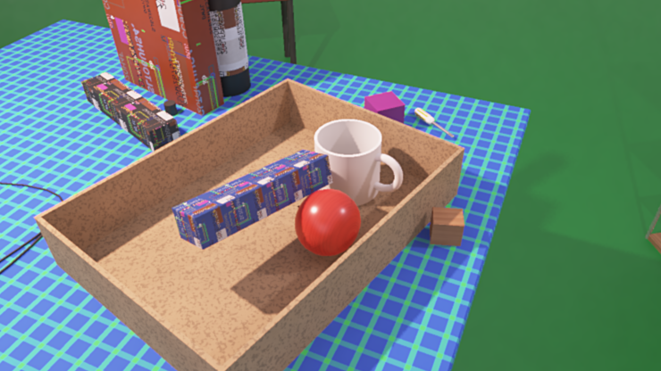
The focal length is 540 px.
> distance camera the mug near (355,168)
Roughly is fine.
66cm.
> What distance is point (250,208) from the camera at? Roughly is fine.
Somewhere near 56cm.
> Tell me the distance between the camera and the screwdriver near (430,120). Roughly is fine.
Depth: 84cm.
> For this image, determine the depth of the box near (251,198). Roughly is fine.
Depth: 56cm.
